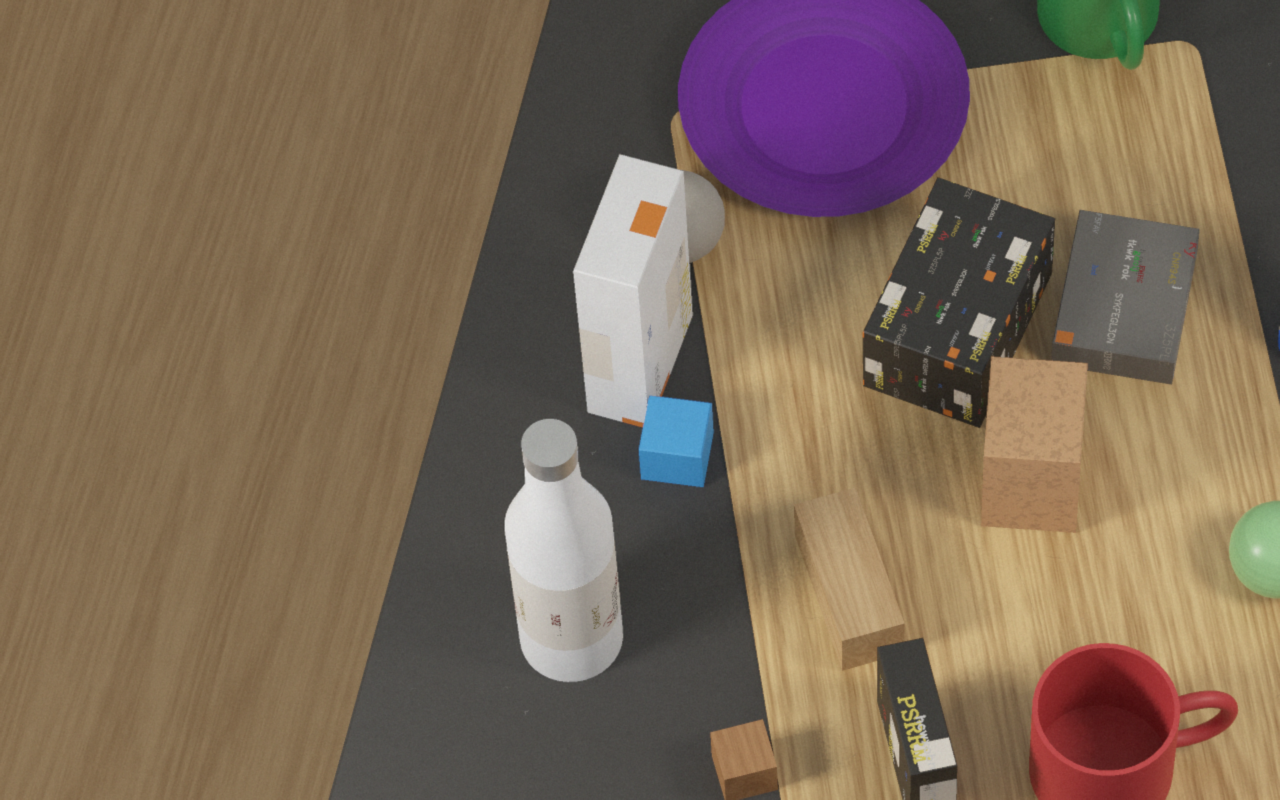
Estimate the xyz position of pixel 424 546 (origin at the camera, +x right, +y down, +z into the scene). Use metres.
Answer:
(-0.127, 0.086, 2.996)

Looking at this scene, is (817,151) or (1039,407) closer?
(1039,407)

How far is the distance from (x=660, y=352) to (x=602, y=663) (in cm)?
19.2

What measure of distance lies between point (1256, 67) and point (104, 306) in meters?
1.268

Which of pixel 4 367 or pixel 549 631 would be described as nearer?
pixel 549 631

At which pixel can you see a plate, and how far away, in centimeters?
(823, 101), 313.0 centimeters

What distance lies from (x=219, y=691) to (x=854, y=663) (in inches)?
42.86

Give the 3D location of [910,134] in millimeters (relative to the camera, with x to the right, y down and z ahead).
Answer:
(165, -162, 3112)

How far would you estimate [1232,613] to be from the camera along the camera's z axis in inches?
116.16

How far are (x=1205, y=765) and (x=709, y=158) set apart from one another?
49.3 cm

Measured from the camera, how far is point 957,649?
9.666ft

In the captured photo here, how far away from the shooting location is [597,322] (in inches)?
115.57

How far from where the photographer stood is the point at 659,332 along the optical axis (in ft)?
9.777

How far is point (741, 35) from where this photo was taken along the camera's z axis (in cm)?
314.8

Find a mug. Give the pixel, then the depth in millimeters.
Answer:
[1113,725], 2914 millimeters

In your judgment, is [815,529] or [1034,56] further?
[1034,56]

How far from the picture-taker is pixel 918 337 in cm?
297.4

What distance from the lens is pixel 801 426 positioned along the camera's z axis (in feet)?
9.918

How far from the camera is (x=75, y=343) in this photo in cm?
408.7
